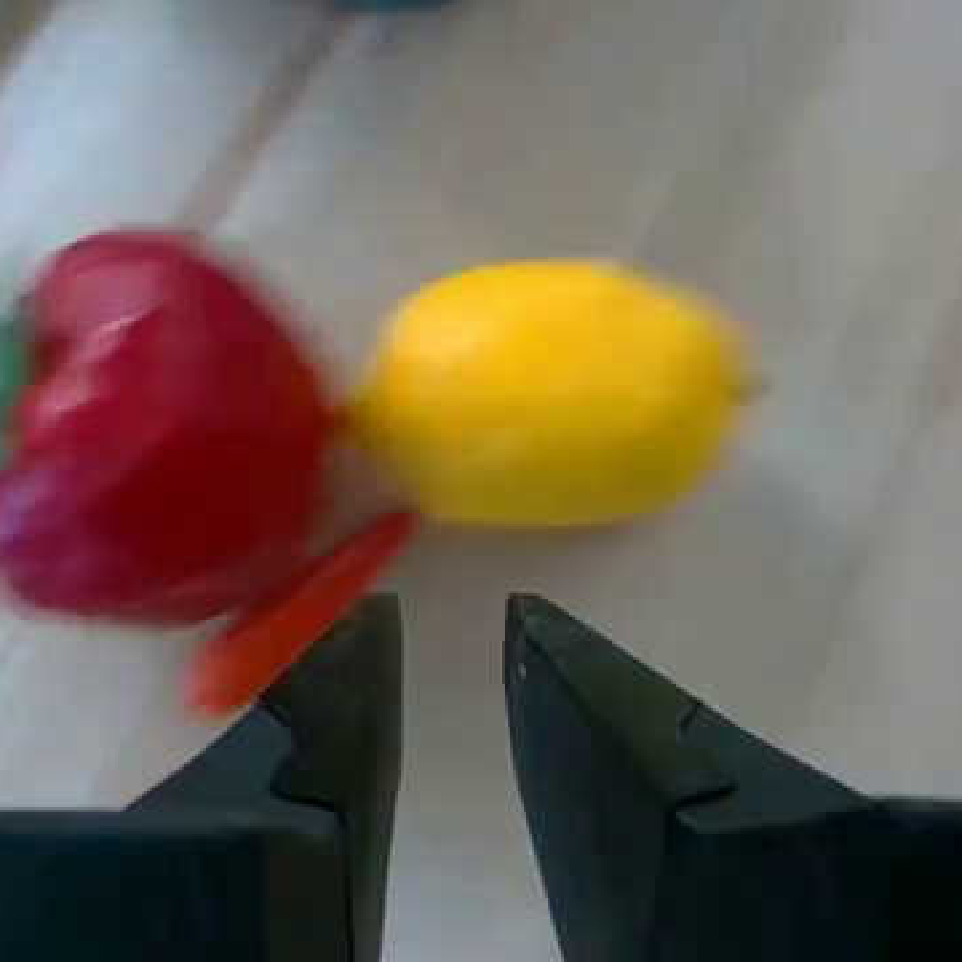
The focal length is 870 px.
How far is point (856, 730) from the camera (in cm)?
16.3
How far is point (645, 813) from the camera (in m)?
0.062
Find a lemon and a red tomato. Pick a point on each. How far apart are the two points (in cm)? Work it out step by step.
Lemon: pixel (551, 394), depth ≈ 13.7 cm
Red tomato: pixel (142, 426), depth ≈ 12.4 cm
Difference across the image ≈ 6.1 cm
Depth difference = 13.7 − 12.4 = 1.3 cm
Straight-line distance = √(difference across the image² + depth difference²) = √(6.1² + 1.3²) = 6.2 cm
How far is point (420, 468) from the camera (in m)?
0.146
